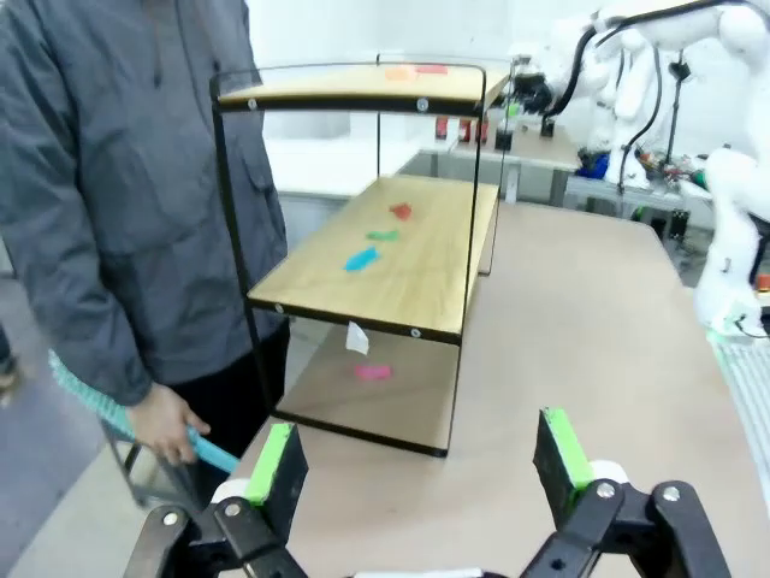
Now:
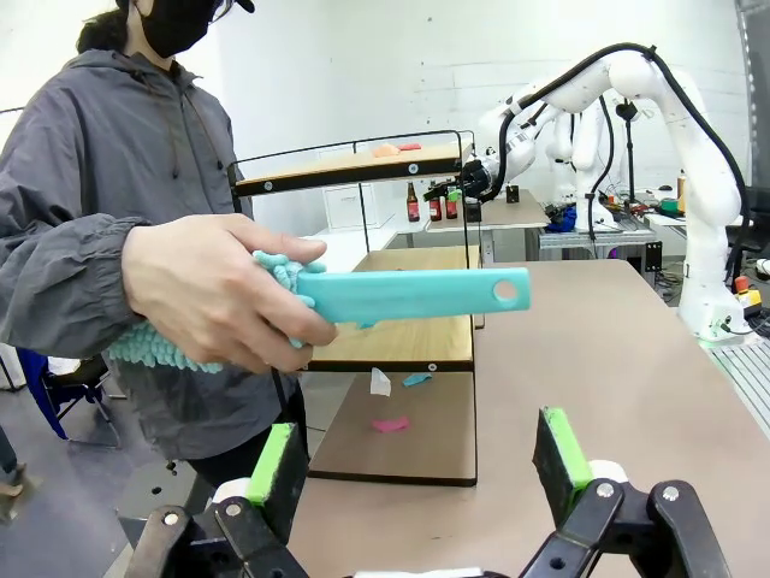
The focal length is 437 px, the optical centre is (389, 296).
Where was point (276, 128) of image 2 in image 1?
[310, 29]
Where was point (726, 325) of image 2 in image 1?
[739, 323]
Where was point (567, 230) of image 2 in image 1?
[596, 178]
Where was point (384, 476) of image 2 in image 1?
[352, 430]
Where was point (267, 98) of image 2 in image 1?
out of view
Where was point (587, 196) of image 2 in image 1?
[623, 148]
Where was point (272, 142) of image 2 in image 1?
[304, 43]
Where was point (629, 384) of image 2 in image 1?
[630, 372]
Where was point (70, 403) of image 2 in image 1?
hidden
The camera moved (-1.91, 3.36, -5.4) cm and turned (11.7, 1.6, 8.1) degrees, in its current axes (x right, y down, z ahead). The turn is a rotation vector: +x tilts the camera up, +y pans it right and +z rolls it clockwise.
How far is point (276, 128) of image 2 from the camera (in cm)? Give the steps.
In image 1: (310, 29)
Lens distortion: too large to triangulate
Estimated depth ≈ 274.7 cm
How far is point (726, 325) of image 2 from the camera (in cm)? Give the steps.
In image 1: (739, 323)
Lens distortion: too large to triangulate
Estimated depth ≈ 82.7 cm
